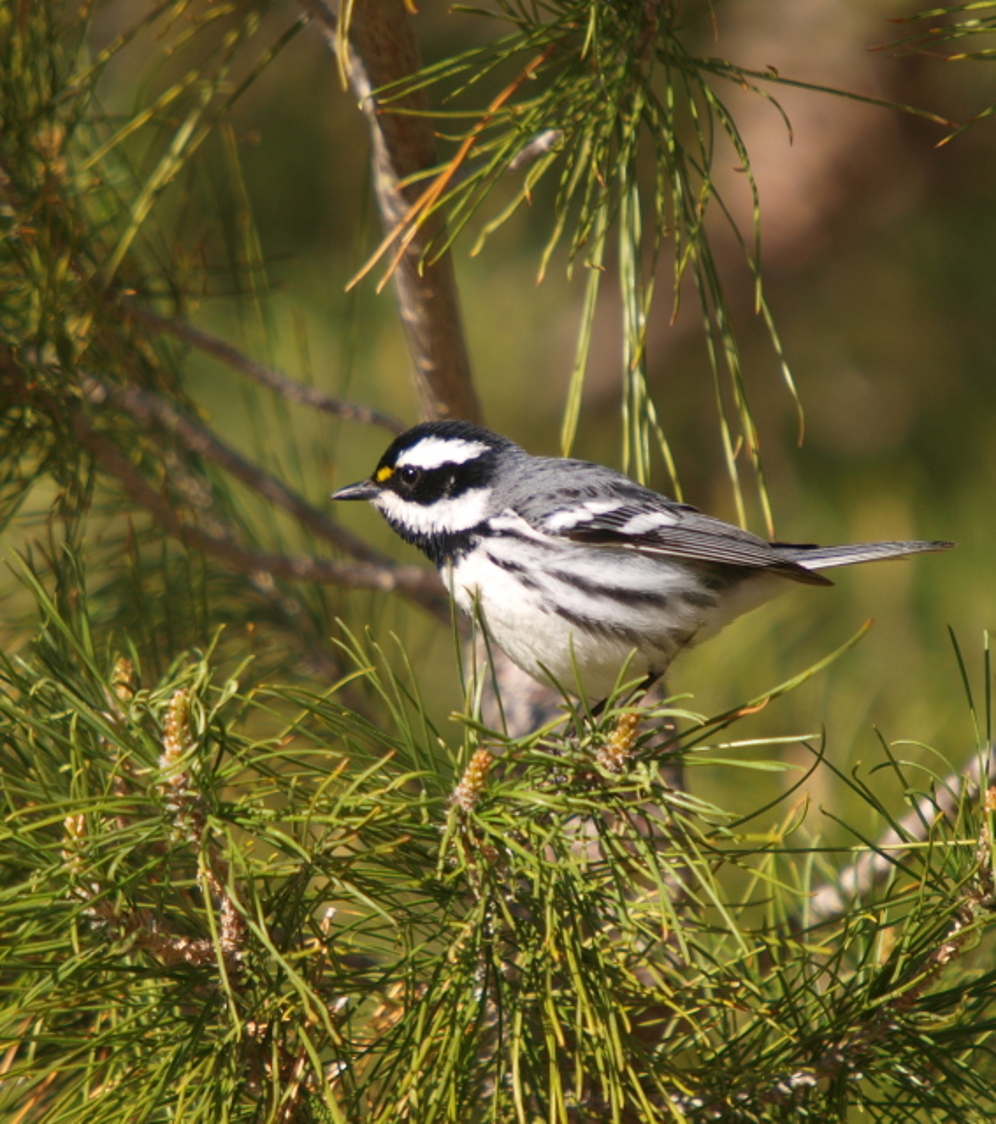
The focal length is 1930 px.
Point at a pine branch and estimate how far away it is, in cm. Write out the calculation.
Position in the image: (259, 561)
Edge pixels: (76, 434), (448, 617)
Span in pixels = sqrt((448 - 76)^2 + (617 - 434)^2) = 415 px
True span: about 7.9 cm
Depth = focal length * true span / span in pixels = 1930 * 7.9 / 415 = 36.7 cm
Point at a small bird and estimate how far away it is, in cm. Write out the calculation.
Position in the image: (580, 554)
Edge pixels: (332, 496), (944, 548)
Span in pixels = sqrt((944 - 332)^2 + (548 - 496)^2) = 614 px
True span: about 12.1 cm
Depth = focal length * true span / span in pixels = 1930 * 12.1 / 614 = 38.0 cm
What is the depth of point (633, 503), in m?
0.392
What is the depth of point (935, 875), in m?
0.279
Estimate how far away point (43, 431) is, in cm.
34.4
